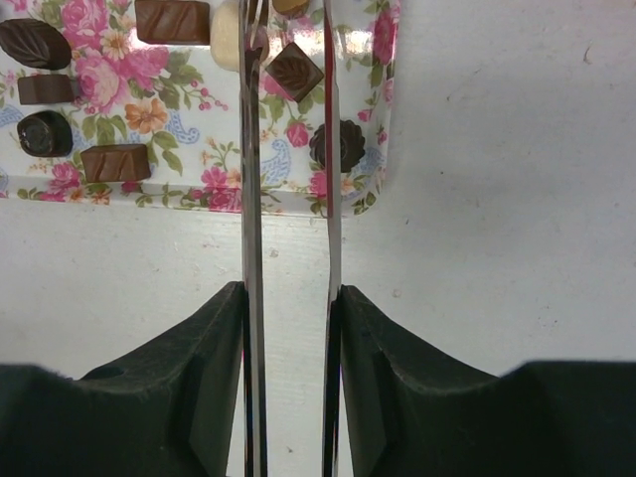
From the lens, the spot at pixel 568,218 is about 23.8 centimetres away.
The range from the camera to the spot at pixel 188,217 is 26.4 centimetres.
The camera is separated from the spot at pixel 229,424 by 11.2 centimetres.
